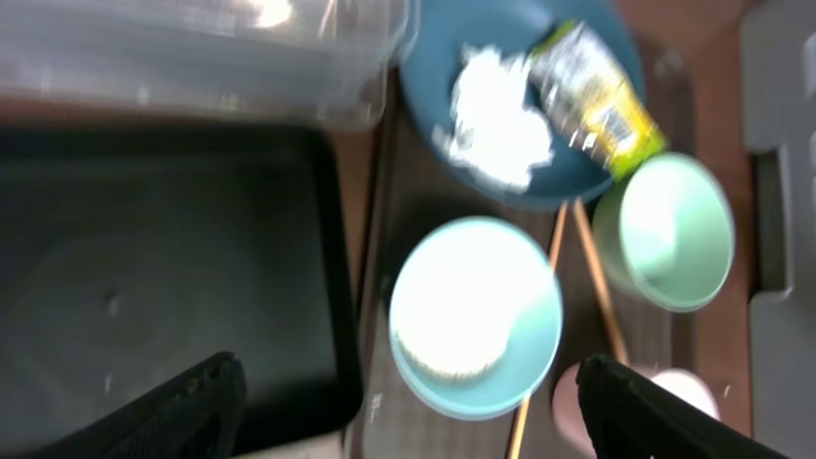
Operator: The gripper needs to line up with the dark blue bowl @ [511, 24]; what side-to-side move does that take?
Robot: Right by 8.2 centimeters.
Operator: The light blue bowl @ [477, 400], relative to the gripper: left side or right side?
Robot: Right.
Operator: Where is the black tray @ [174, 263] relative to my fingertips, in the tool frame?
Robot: Left by 14.4 centimeters, down by 5.6 centimeters and forward by 14.5 centimeters.
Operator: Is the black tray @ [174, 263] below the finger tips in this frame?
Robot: No.
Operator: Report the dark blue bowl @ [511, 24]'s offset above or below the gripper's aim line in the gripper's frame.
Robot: Up by 7.5 centimeters.
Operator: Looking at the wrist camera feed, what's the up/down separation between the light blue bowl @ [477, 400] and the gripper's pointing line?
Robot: Down by 14.6 centimeters.
